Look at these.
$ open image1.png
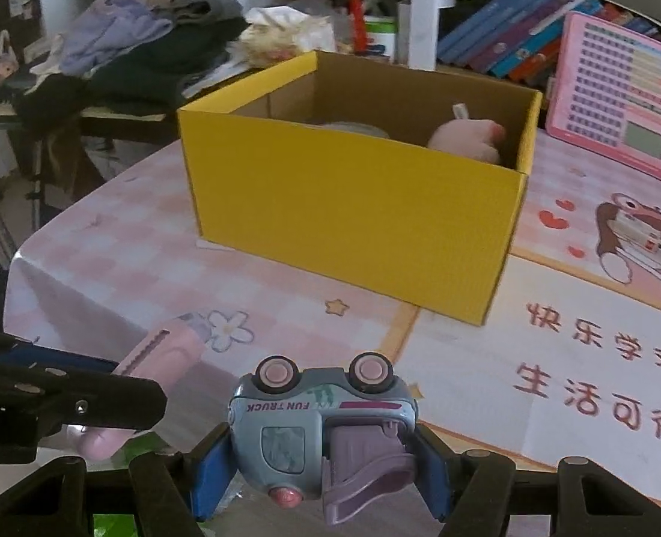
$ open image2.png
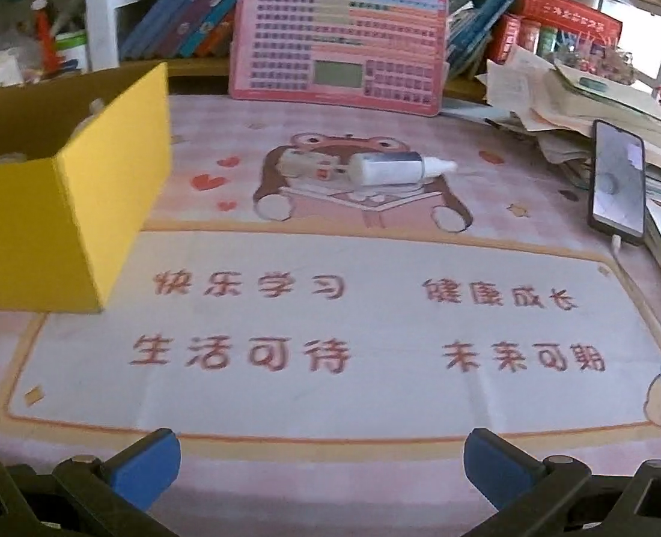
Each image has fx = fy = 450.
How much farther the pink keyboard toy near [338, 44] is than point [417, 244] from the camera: 23.6cm.
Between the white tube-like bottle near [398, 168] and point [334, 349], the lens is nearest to point [334, 349].
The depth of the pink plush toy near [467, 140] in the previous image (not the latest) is 38.0cm.
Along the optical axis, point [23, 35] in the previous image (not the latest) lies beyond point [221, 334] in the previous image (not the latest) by 121.7cm.
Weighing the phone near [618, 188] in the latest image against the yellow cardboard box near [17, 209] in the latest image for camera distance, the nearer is the yellow cardboard box.
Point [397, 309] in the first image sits 31.0cm from the camera.
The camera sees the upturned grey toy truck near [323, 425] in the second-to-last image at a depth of 11.8cm.
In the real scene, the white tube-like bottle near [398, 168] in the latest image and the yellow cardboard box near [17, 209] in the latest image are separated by 33.5cm, point to point.
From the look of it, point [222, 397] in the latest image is 24.2cm from the camera.
